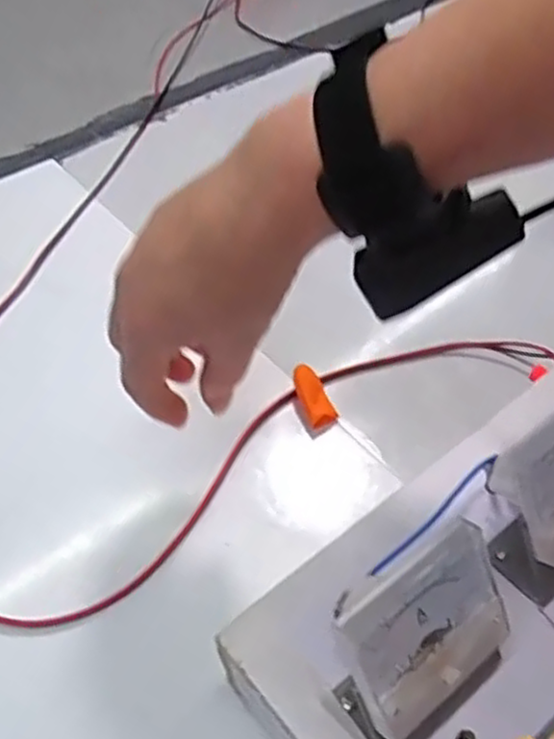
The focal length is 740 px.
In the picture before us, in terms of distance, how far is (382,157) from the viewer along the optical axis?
0.252 m

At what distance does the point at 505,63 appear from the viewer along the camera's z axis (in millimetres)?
228

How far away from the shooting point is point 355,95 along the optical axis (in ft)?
0.855

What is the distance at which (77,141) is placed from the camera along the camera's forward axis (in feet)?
2.241

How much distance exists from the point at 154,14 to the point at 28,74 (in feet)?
0.508

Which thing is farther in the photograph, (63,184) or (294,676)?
(63,184)

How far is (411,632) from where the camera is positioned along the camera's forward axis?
0.258 meters

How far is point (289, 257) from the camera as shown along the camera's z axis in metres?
0.289

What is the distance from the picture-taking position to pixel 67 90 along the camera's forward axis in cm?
78.4

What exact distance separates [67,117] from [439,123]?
61.0 centimetres

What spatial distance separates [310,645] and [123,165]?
18.57 inches

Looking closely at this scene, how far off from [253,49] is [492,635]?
26.61 inches

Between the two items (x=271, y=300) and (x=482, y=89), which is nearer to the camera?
(x=482, y=89)

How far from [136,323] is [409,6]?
68.8 centimetres

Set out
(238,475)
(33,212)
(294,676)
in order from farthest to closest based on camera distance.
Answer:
1. (33,212)
2. (238,475)
3. (294,676)

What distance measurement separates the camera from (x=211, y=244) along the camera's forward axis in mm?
296

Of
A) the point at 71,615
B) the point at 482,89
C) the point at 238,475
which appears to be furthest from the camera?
the point at 238,475

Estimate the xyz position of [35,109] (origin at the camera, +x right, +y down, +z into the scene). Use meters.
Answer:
(-0.238, -0.257, 0.770)

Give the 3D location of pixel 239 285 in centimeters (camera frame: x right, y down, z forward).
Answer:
(-1.4, -3.4, 30.2)

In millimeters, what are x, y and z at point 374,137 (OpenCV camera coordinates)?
(33, -78, 251)

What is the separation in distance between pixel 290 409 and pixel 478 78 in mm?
282

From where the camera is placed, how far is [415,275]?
304mm
